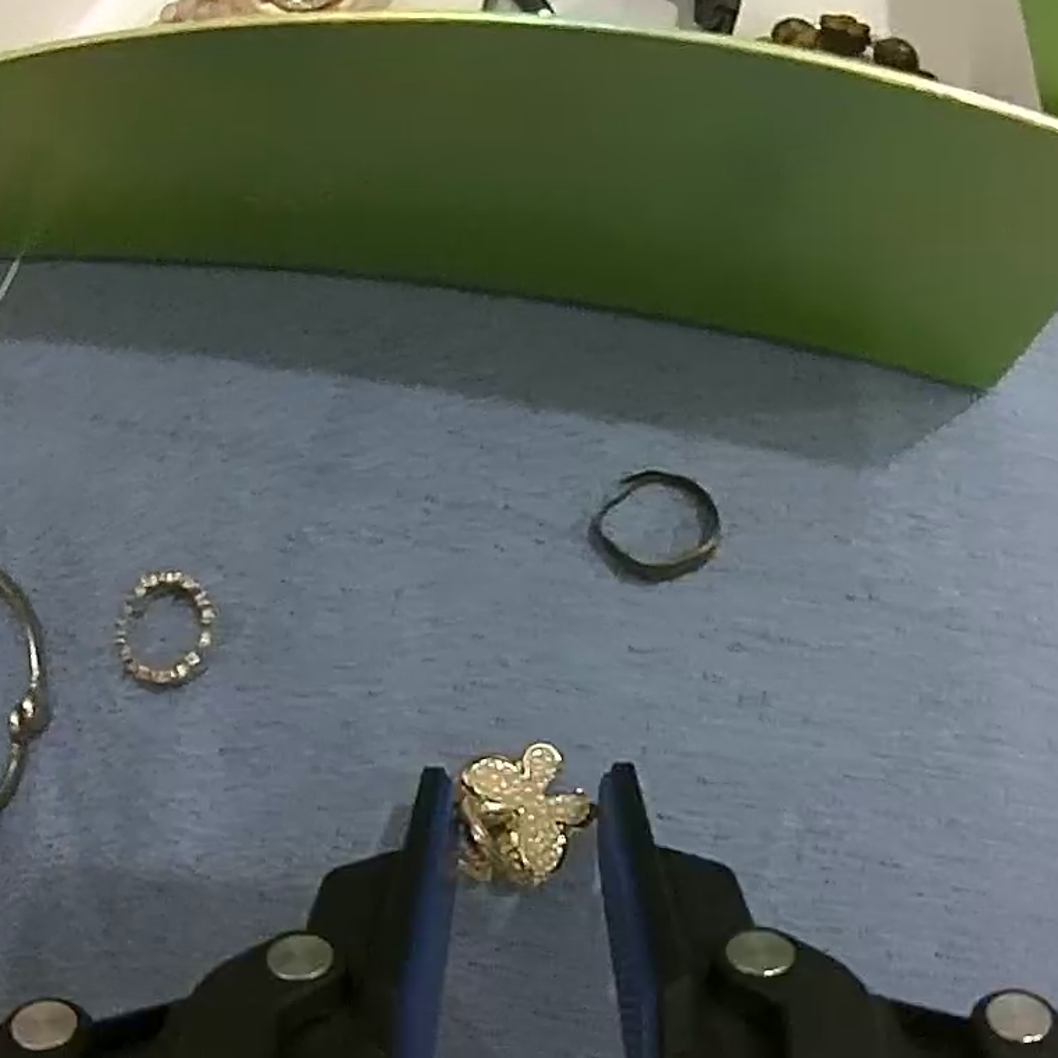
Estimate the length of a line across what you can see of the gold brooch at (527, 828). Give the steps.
Real size ≈ 2.1 cm
Endpoints: (522, 753), (531, 885)
Size in the image = √((531 − 522)² + (885 − 753)²) = 132 px
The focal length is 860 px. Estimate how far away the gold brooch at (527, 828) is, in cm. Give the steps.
Depth = focal length × real size ÷ size in the image = 860 × 2.1 ÷ 132 = 13.7 cm
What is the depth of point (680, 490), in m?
0.153
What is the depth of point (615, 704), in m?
0.145
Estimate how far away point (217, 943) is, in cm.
13.9
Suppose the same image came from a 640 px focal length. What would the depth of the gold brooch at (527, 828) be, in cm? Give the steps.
Depth = focal length × real size ÷ size in the image = 640 × 2.1 ÷ 132 = 10.2 cm
